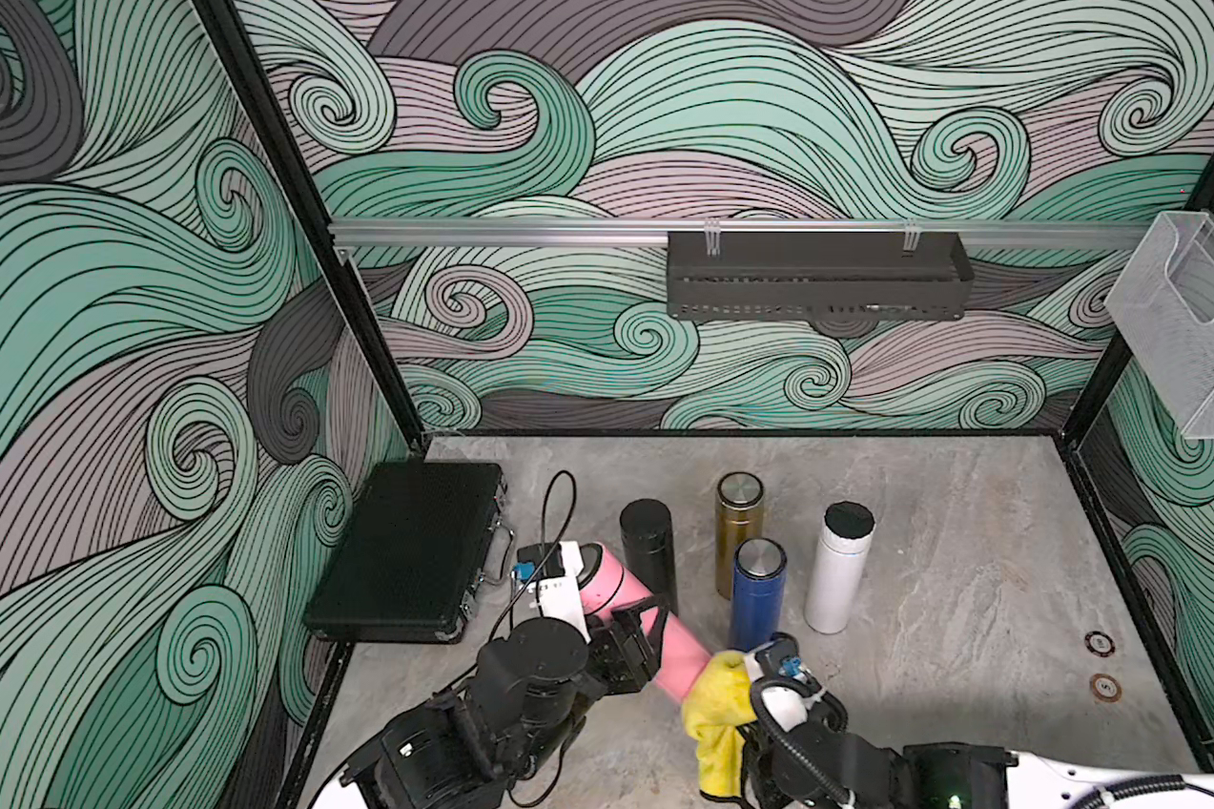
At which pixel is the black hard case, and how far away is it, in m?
(406, 518), 1.053 m
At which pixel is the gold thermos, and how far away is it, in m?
(740, 499), 0.866 m
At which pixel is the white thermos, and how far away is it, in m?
(848, 530), 0.830 m
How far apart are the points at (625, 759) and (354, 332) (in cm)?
76.4
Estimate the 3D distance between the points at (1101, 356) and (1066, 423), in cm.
15.0
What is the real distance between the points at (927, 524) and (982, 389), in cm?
28.6
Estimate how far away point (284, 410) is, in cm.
91.5
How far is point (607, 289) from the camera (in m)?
1.067
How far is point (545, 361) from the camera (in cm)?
117.4
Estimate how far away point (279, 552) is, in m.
0.906
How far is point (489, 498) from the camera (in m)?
1.081
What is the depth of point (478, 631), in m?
0.994
